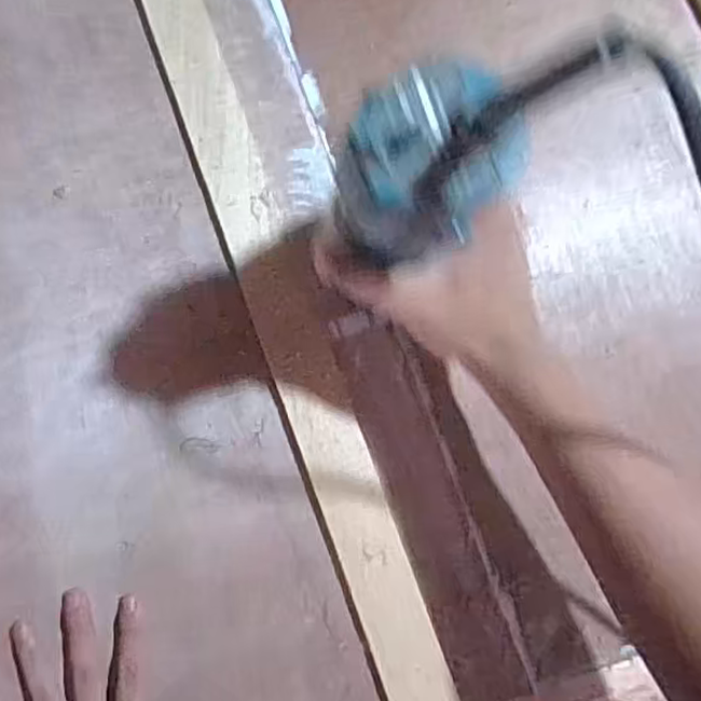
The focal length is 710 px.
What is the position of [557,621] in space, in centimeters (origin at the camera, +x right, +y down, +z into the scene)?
(12.7, 17.7, 49.7)

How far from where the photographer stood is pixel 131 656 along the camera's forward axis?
0.446 metres

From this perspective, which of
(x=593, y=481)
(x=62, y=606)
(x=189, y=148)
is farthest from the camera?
(x=189, y=148)

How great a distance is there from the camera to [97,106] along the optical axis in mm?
494

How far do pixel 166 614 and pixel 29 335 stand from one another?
0.694 feet

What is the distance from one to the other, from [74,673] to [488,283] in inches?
13.75

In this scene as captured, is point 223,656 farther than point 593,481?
Yes

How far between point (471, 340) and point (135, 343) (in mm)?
226

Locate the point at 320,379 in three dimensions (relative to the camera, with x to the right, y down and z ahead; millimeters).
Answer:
(-24, 20, 485)

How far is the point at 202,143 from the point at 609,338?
309 millimetres

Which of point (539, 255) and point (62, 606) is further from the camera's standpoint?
point (539, 255)

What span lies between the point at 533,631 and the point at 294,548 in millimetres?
163

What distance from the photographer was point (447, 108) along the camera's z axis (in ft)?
0.995

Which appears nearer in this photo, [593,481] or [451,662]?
[593,481]

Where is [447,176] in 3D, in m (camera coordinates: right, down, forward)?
(0.036, -0.071, 0.304)

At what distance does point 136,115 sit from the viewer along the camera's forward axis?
1.625 ft

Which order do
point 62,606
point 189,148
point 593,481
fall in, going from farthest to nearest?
point 189,148, point 62,606, point 593,481

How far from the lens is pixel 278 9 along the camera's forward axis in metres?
0.519

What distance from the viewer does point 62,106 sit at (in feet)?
1.608

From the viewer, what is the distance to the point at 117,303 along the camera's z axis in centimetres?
47.7

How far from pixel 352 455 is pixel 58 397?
0.204 metres

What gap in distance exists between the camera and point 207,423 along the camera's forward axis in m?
0.479

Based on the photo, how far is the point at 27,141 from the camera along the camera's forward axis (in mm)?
482
